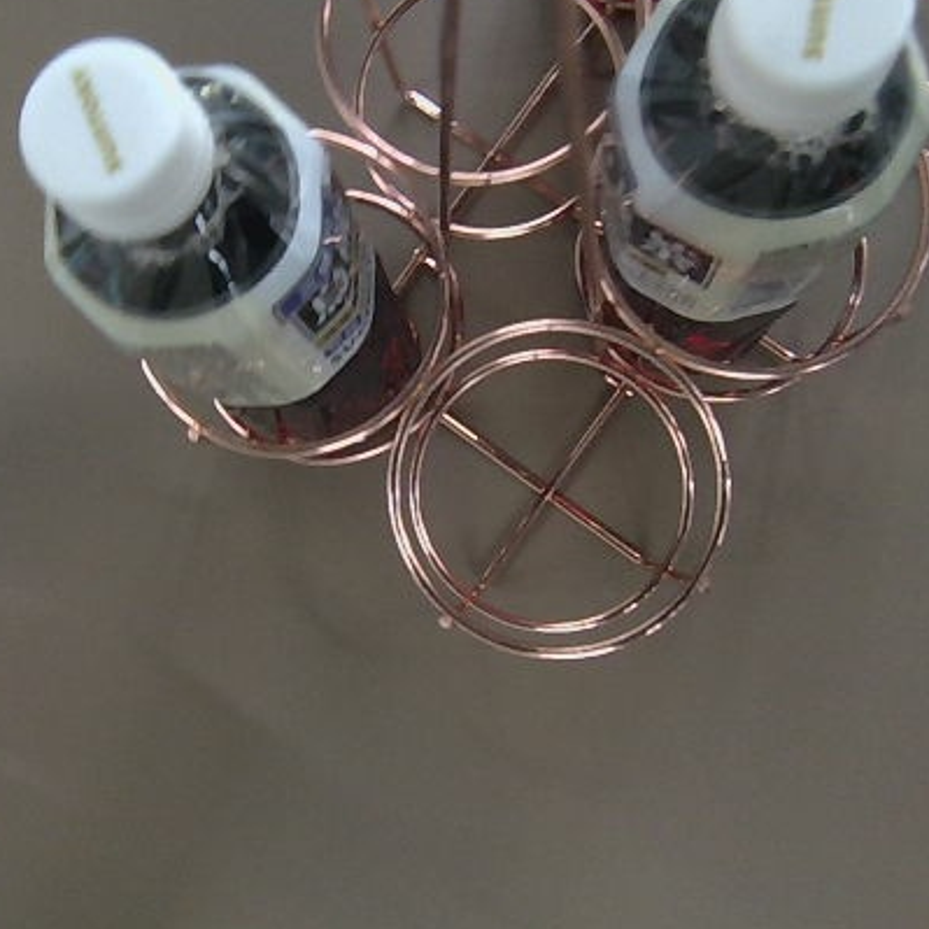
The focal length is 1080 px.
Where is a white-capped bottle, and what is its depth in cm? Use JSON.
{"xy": [771, 89], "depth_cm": 20.6}
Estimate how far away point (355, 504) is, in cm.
38.3
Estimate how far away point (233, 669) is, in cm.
38.2
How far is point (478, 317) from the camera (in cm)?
38.4
